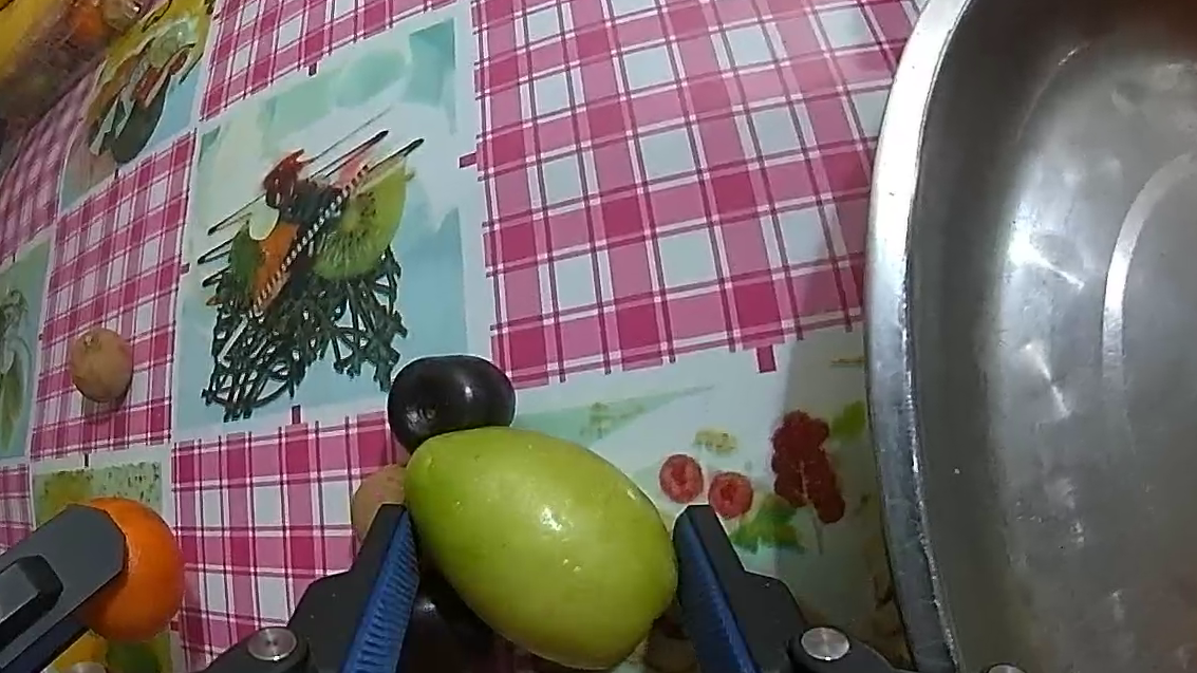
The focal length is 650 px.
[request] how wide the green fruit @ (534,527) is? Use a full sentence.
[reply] The estimated width of the green fruit @ (534,527) is 3.5 cm.
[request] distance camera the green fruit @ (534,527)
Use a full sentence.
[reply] The depth of the green fruit @ (534,527) is 10.1 cm.
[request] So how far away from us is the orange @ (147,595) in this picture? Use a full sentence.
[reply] The depth of the orange @ (147,595) is 12.0 cm.
